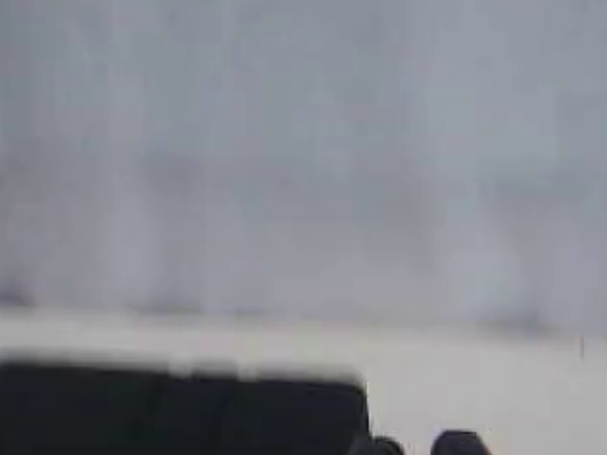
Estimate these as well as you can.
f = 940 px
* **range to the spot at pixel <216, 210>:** 70.0 centimeters.
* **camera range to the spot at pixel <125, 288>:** 72.9 centimeters.
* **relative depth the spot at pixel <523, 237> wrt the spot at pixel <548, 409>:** 10.1 centimeters.
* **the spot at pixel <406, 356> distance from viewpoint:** 65.2 centimeters.
